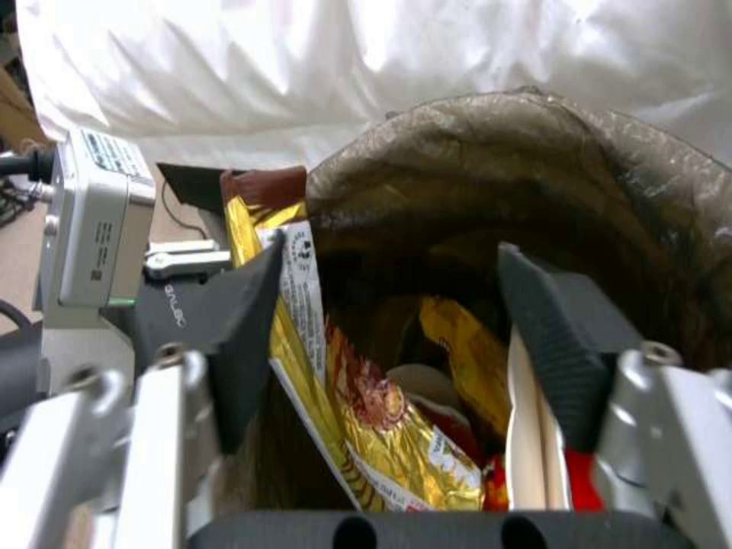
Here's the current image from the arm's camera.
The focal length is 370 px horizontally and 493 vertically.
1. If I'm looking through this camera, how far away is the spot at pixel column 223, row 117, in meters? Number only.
0.43
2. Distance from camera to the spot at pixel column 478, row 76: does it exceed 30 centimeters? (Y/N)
N
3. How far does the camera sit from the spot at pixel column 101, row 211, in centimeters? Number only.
13
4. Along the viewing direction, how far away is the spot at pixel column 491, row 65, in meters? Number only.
0.23
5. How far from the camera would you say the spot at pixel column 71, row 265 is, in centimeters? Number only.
13
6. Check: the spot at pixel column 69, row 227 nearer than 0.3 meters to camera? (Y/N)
Y
